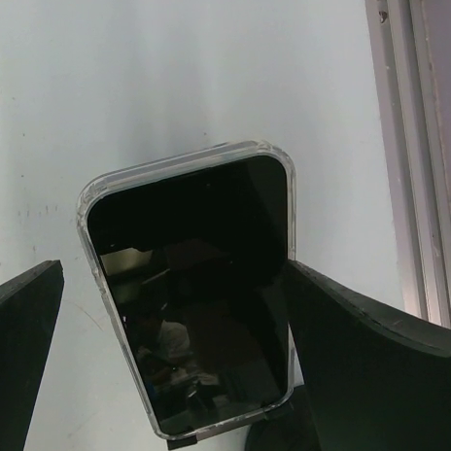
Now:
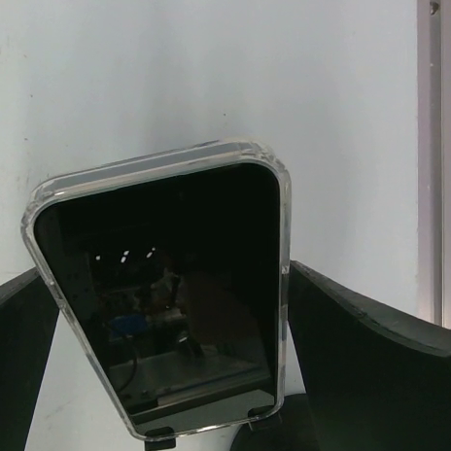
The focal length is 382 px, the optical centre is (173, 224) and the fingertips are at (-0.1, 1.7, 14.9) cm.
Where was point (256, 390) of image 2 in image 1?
[266, 382]
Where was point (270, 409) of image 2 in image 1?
[281, 397]
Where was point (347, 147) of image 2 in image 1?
[321, 149]
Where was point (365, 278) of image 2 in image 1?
[350, 269]
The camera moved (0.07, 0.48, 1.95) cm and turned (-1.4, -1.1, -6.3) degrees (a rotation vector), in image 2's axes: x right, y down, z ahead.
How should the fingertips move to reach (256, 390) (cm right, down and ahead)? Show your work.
In image 1: (266, 382)
Lens distortion: small
Corrected for the turn = (266, 382) rotated by (1.4, 1.1, 6.3) degrees = (255, 381)
Parallax in y = 381 − 390 = -9 px, too small to triangulate
Estimated depth ≈ 16.7 cm
Right of the camera = (x − centre x) × depth ÷ focal length = (256 − 173) × 16.7 ÷ 382 = 3.6 cm
Down from the camera = (y − centre y) × depth ÷ focal length = (390 − 224) × 16.7 ÷ 382 = 7.3 cm
Offset = (right, down, depth) − fingertips = (3.6, 7.3, 16.7) − (-0.1, 1.7, 14.9) = (3.7, 5.6, 1.8) cm
If I closed now, would that point be between the fingertips? no
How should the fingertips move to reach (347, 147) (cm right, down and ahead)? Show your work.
In image 1: (321, 149)
Lens distortion: small
Corrected for the turn = (321, 149) rotated by (1.4, 1.1, 6.3) degrees = (338, 156)
Parallax in x = 338 − 347 = -9 px, too small to triangulate
Estimated depth ≈ 27.2 cm
Right of the camera = (x − centre x) × depth ÷ focal length = (347 − 173) × 27.2 ÷ 382 = 12.4 cm
Down from the camera = (y − centre y) × depth ÷ focal length = (147 − 224) × 27.2 ÷ 382 = -5.5 cm
Offset = (right, down, depth) − fingertips = (12.4, -5.5, 27.2) − (-0.1, 1.7, 14.9) = (12.5, -7.2, 12.3) cm
If I closed now, would that point be between the fingertips? no
